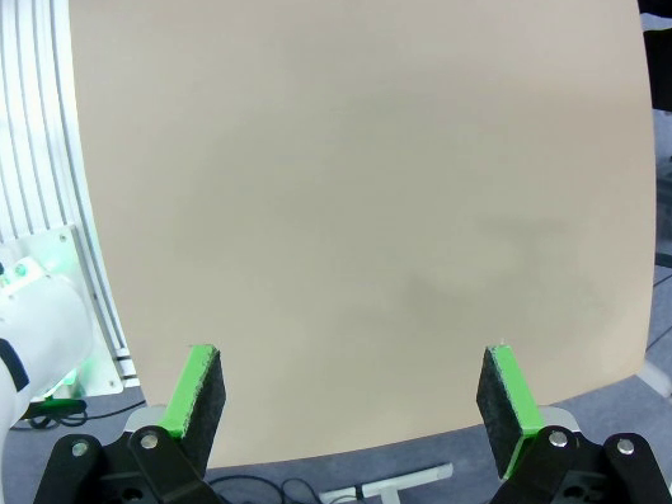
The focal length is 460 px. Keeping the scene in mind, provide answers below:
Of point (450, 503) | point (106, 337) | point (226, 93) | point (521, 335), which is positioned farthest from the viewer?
point (450, 503)

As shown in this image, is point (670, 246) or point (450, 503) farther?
point (450, 503)

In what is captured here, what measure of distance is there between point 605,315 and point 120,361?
62.2 centimetres

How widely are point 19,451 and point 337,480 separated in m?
1.372

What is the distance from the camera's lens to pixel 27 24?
46.2 cm

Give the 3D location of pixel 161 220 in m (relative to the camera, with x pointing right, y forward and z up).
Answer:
(-0.163, 0.408, 0.029)

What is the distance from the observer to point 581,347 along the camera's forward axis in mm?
476

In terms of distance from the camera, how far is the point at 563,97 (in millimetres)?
406

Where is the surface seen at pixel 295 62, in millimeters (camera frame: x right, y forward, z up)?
(-37, 383, 167)

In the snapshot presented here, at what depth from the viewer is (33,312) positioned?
0.454 meters

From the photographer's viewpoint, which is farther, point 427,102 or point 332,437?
point 332,437

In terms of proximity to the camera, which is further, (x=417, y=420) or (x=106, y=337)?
(x=106, y=337)

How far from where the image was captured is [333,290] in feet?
1.431

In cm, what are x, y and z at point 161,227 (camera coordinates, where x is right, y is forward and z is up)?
(-16.3, 41.0, 2.2)

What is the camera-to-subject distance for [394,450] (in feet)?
5.230

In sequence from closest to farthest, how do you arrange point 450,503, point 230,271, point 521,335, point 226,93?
point 226,93
point 230,271
point 521,335
point 450,503

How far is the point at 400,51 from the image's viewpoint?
387 millimetres

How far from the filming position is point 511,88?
40.1 cm

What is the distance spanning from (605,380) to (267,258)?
435 mm

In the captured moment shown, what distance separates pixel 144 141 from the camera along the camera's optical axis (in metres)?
0.389

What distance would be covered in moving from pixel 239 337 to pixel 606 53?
48.4 centimetres

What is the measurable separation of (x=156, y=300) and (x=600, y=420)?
5.997ft

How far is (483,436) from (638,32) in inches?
61.12
